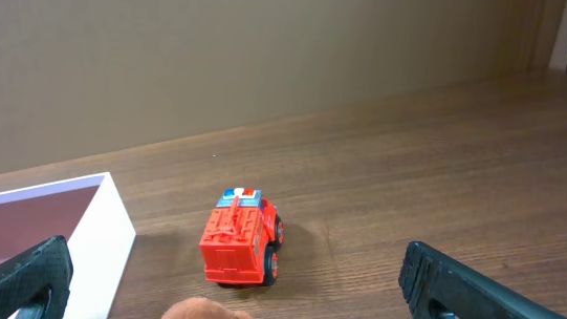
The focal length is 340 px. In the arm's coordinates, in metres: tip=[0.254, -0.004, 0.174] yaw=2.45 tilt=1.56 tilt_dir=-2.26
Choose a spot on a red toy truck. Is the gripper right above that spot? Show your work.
Red toy truck: pixel (241, 239)
Where the gripper would land: below the image
Error right in the image: about -0.026 m
Error up in the image: about 0.141 m
Image right, in the arm's axes = (cos(yaw), sin(yaw)) = (cos(2.45), sin(2.45)) = (-0.770, 0.638)
Image up, in the arm's axes = (-sin(yaw), cos(yaw)) = (-0.638, -0.770)
Move = error right * image right + error up * image up = -0.026 * (-0.770, 0.638) + 0.141 * (-0.638, -0.770) = (-0.070, -0.125) m
Goal = tip + move = (0.254, -0.004) + (-0.070, -0.125) = (0.184, -0.129) m
Length of the move = sqrt((-0.070)^2 + (-0.125)^2) = 0.143 m
Lined up (within 0.02 m)? 0.143 >= 0.02, so no
